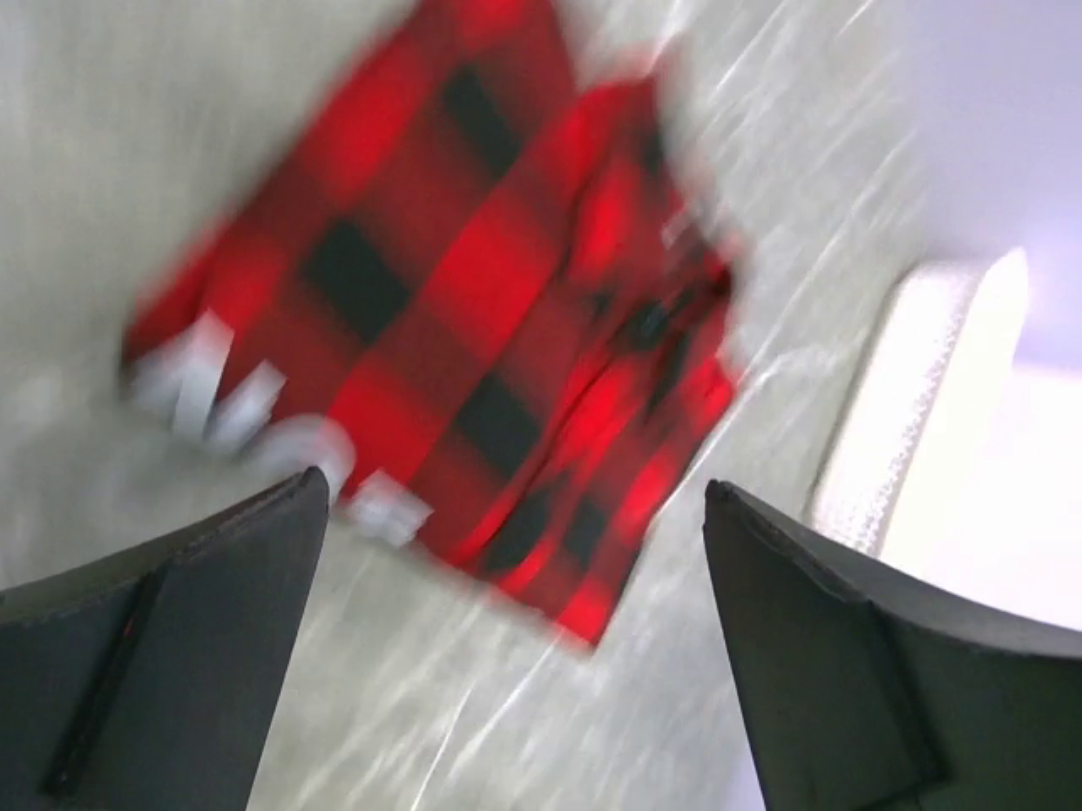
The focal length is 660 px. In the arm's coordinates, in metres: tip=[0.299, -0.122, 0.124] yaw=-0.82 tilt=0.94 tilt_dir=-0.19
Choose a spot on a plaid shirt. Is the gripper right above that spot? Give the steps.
Plaid shirt: pixel (464, 274)
Going straight down, the gripper lands at: (321, 398)
Offset right in the picture ~ 0.056 m
Offset up in the picture ~ 0.031 m
Picture right, in the arm's axes = (cos(yaw), sin(yaw)) = (cos(-0.82), sin(-0.82)) = (0.682, -0.731)
Picture up, in the arm's axes = (-sin(yaw), cos(yaw)) = (0.731, 0.682)
Move = offset right * picture right + offset up * picture up = 0.056 * (0.682, -0.731) + 0.031 * (0.731, 0.682) = (0.061, -0.020) m
New position = tip + move = (0.299, -0.122) + (0.061, -0.020) = (0.360, -0.142) m
Distance to move = sqrt(0.061**2 + (-0.020)**2) = 0.064 m
Lined up (within 0.02 m)? 0.064 >= 0.02, so no
